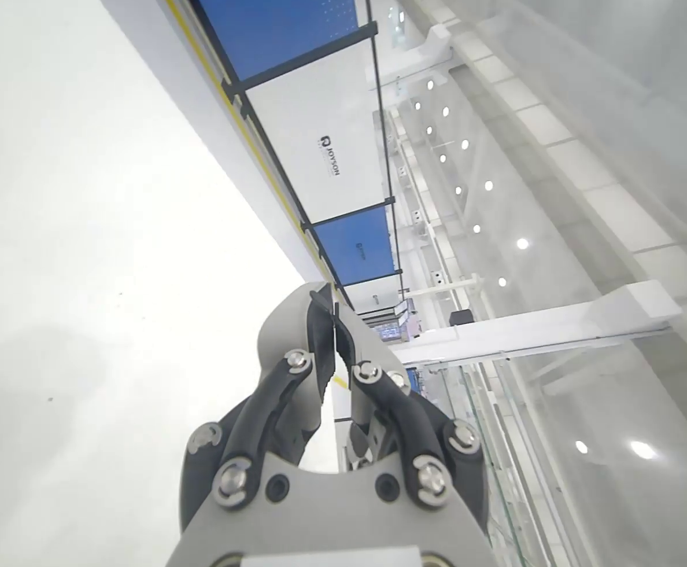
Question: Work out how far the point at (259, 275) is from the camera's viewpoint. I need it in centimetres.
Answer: about 48 cm

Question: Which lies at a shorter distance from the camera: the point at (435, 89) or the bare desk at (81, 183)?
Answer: the bare desk at (81, 183)

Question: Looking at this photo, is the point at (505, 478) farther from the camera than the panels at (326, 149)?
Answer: yep

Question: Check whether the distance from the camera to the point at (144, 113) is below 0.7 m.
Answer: yep

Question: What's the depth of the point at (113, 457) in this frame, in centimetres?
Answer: about 18 cm

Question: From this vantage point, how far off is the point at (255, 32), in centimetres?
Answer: about 155 cm

